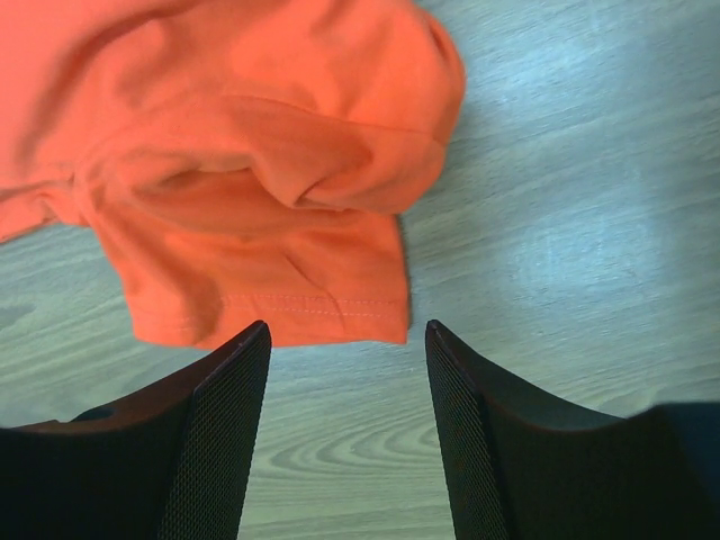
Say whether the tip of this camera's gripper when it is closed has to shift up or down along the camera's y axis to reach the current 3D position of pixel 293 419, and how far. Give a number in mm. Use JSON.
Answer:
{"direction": "down", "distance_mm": 62}

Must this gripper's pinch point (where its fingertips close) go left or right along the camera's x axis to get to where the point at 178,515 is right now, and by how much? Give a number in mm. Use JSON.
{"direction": "left", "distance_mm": 26}

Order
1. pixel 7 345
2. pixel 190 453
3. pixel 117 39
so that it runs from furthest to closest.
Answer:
1. pixel 7 345
2. pixel 117 39
3. pixel 190 453

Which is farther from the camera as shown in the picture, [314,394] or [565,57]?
[314,394]

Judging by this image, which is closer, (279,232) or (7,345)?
(279,232)

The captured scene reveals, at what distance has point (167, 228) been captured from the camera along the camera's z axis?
0.634ft

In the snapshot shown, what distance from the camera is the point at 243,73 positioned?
152 millimetres

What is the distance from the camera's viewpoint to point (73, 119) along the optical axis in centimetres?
15.6

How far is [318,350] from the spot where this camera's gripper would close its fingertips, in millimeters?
85

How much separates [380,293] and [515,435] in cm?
14.9

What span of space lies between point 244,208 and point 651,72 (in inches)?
6.55

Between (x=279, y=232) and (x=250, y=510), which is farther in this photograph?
(x=250, y=510)

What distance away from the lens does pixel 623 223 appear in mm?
183

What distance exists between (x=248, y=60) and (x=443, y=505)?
24.0 cm

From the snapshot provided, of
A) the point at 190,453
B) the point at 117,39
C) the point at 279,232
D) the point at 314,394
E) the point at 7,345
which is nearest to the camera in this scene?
the point at 190,453

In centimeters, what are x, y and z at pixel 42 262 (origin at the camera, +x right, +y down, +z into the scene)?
(-18.1, -0.5, 24.6)

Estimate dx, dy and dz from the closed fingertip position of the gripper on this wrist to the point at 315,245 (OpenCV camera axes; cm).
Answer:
(-1.6, -3.2, 5.7)

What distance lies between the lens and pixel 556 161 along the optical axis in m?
0.181

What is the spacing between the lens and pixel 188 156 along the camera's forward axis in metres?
0.149

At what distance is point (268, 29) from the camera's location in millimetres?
150

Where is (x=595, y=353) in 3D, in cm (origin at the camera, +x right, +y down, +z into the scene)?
(10.7, 3.8, 20.2)

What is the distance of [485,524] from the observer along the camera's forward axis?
0.255 feet

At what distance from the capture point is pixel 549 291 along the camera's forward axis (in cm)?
19.7

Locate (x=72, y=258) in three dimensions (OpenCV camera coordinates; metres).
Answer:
(-0.160, -0.008, 0.241)

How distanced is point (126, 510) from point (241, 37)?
0.144m

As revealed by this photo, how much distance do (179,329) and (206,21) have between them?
139 mm

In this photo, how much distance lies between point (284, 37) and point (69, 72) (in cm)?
7.2
